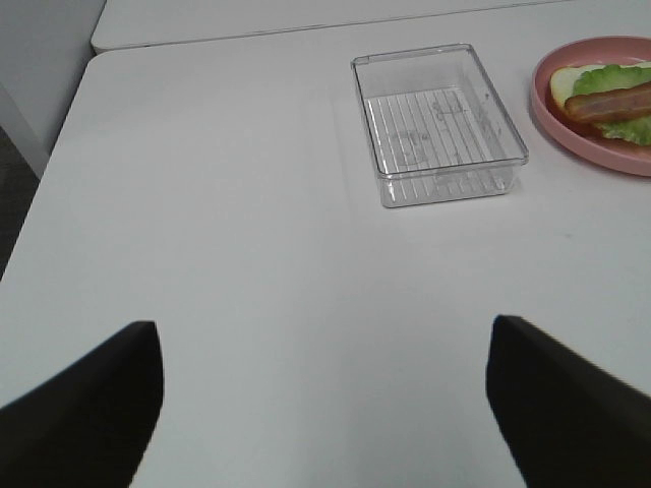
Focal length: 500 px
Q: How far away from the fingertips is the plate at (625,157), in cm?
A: 45 cm
